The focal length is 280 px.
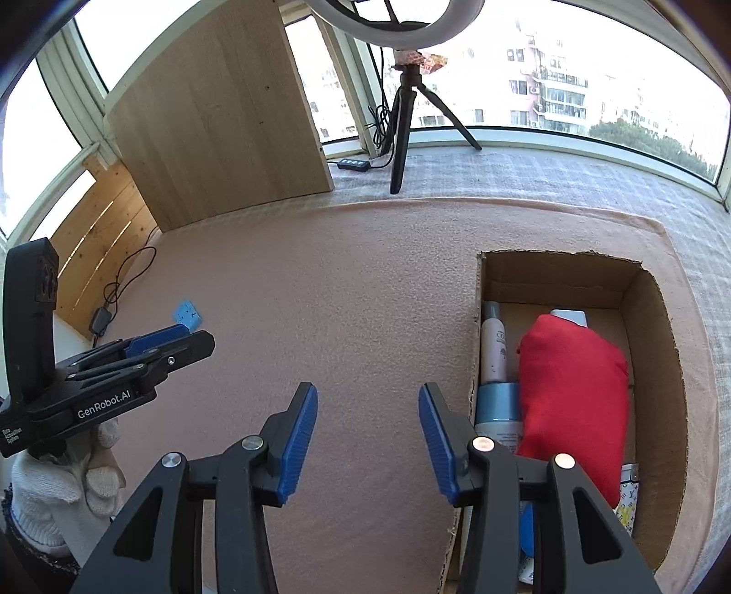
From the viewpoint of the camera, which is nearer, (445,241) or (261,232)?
(445,241)

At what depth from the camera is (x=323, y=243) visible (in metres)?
0.360

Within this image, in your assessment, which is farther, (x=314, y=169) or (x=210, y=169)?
(x=210, y=169)

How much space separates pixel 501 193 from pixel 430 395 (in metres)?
0.337

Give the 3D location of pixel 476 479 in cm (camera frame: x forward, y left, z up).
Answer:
(6.3, -2.9, -4.3)

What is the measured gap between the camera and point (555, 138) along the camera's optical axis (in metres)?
0.354

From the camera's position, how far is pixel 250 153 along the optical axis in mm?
401

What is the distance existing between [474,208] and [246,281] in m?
0.320

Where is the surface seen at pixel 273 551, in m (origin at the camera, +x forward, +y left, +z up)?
(0.174, 0.082, -0.207)

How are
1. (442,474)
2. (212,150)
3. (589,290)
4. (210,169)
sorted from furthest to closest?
(210,169), (212,150), (589,290), (442,474)

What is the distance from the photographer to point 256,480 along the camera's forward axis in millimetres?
61

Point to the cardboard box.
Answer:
[658, 365]

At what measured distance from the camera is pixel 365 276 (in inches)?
12.09

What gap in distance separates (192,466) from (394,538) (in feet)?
0.581

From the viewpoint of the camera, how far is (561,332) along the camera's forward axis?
15.0cm

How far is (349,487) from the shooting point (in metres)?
0.197

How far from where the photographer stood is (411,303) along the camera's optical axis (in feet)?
0.897

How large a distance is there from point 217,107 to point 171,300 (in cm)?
35.3
